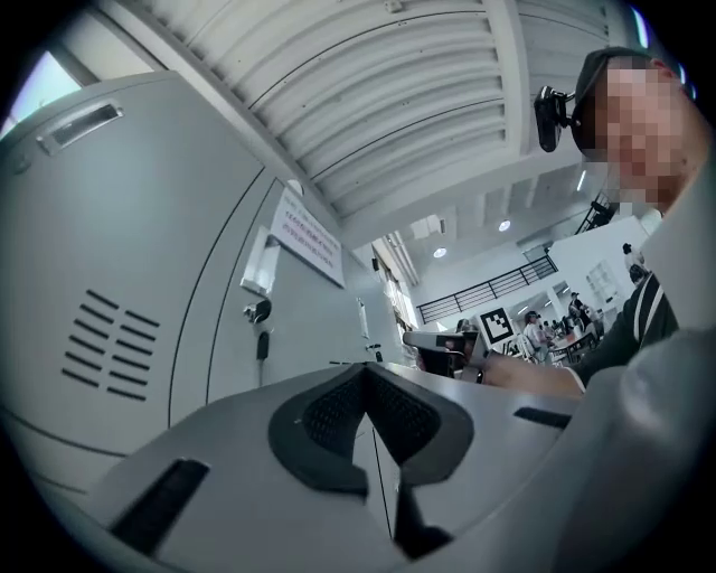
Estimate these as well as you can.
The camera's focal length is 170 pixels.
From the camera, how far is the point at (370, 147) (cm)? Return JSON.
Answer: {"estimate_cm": 109.5}
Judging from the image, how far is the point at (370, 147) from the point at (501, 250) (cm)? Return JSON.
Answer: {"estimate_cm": 700.8}
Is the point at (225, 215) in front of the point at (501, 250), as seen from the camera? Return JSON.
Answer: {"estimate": true}
